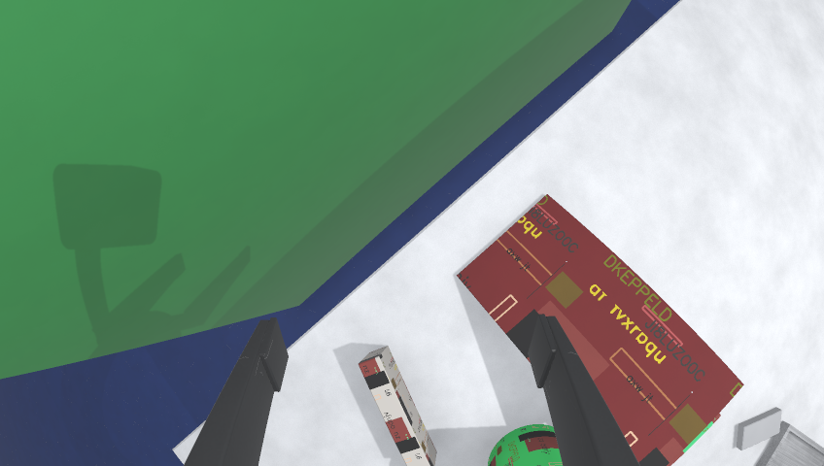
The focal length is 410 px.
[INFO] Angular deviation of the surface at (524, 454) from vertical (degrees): 1
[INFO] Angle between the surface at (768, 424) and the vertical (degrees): 90
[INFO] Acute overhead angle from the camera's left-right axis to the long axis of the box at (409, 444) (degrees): 67
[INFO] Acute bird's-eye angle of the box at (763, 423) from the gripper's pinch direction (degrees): 7
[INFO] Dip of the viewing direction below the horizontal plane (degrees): 82
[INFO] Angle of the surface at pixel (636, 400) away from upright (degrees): 61
